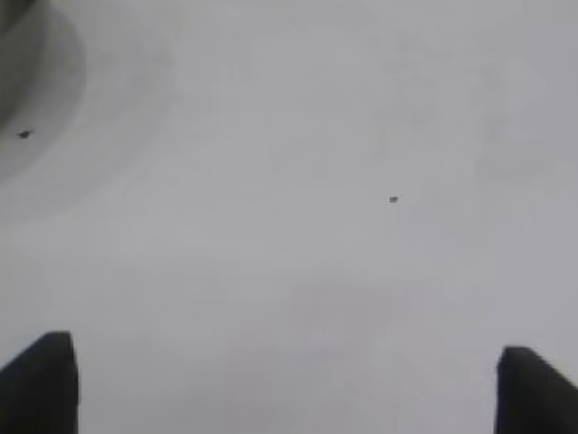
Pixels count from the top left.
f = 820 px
viewer distance to pixel (537, 216): 43 cm
pixel (320, 69) to pixel (280, 280) dist: 16 cm
pixel (537, 216) → pixel (478, 5) length: 18 cm
